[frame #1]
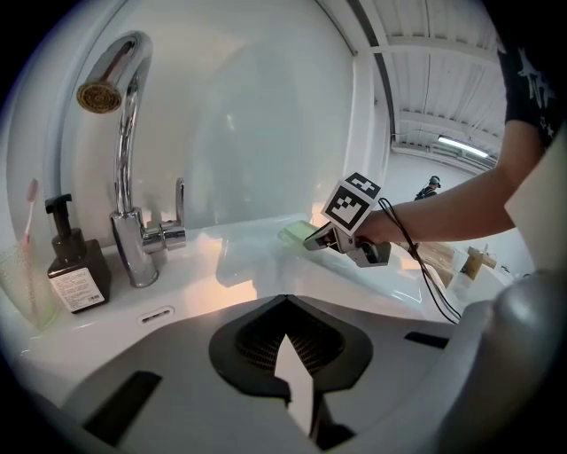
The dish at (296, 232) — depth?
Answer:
399 mm
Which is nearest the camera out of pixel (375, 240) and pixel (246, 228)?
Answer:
Pixel (375, 240)
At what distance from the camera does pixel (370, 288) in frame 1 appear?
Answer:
236 mm
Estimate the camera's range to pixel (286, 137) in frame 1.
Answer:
514 mm
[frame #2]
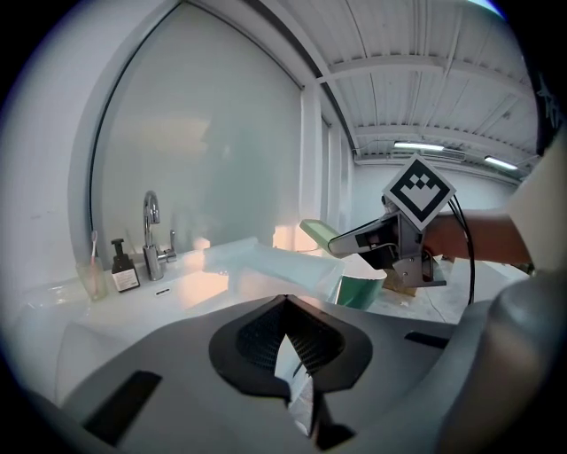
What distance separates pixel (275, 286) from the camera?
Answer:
408 mm
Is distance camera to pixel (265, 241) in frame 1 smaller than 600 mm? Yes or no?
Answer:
Yes
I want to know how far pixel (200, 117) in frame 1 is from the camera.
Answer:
266 mm
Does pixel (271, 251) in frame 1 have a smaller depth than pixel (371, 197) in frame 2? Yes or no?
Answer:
Yes
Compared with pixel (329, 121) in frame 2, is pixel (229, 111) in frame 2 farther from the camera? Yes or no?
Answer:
No
